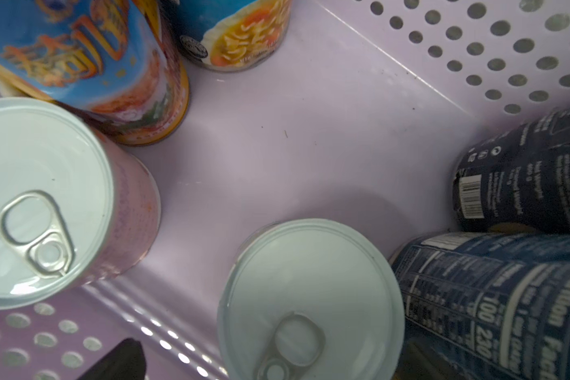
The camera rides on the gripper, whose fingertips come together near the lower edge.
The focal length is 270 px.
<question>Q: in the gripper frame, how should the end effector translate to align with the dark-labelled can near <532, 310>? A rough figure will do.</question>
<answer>Just 8 cm to the right and 2 cm up.</answer>
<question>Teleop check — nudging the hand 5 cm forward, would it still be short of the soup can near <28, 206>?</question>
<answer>no</answer>
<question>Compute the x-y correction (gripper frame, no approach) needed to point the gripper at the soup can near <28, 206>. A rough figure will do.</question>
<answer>Shift it 9 cm to the left and 4 cm up.</answer>
